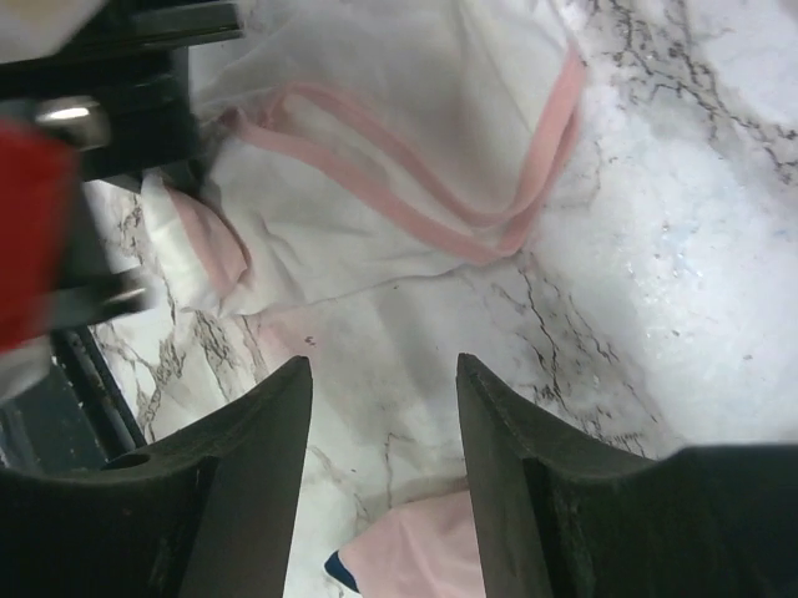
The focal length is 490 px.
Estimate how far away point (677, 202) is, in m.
0.163
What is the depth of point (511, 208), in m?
0.174
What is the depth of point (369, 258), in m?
0.190
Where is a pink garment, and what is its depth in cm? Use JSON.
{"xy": [419, 553], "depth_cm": 20.7}
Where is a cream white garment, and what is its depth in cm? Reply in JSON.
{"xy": [400, 133], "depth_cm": 18.1}
